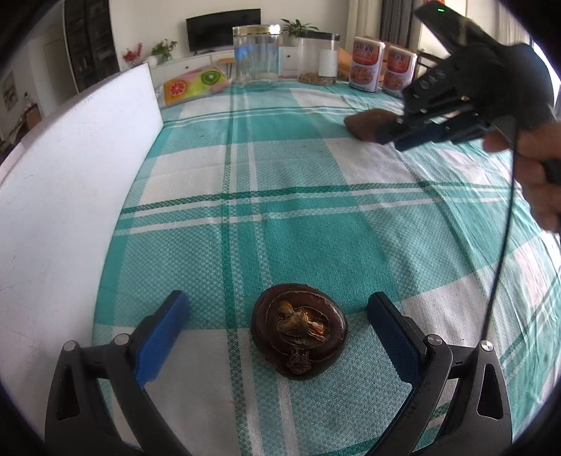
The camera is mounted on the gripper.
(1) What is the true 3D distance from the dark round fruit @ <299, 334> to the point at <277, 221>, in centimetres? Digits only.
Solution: 8.0
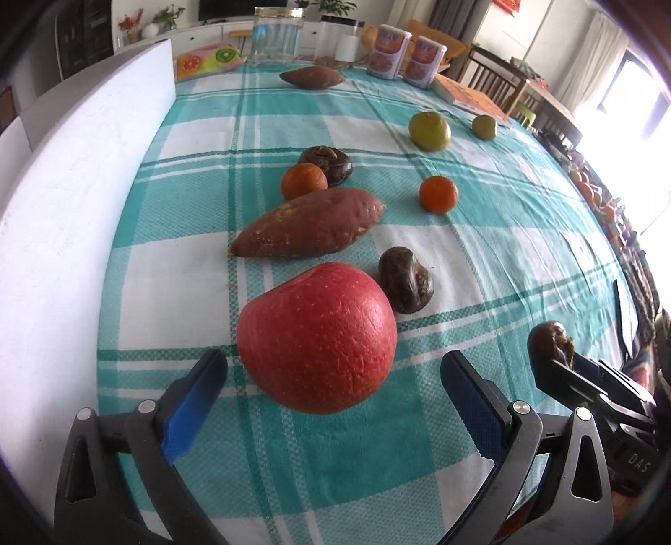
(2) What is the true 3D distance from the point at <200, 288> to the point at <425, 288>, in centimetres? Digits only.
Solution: 13.5
